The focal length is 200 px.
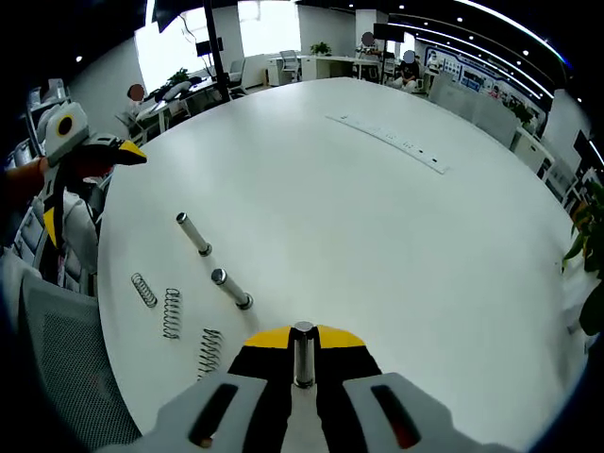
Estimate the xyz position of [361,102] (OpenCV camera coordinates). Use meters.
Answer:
(0.175, -0.408, 0.501)

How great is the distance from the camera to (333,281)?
0.18 m

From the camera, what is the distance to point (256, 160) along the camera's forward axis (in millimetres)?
308

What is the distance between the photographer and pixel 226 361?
0.450 feet

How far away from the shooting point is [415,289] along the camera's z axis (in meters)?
0.17

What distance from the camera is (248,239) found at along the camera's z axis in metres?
0.21

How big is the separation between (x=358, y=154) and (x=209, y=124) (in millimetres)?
438

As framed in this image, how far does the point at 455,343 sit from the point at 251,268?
0.22 meters

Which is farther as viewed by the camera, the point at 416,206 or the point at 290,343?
the point at 416,206

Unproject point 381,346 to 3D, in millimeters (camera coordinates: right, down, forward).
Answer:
(65, 96, 141)

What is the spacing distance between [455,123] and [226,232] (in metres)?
0.78

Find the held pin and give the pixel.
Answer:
(302, 354)

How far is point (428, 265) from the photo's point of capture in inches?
7.18

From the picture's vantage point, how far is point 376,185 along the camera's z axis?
0.848 feet

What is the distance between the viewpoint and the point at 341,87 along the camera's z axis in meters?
0.64

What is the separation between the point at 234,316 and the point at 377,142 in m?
0.36

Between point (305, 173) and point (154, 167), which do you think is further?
point (154, 167)

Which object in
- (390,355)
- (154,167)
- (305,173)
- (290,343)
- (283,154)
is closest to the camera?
(290,343)
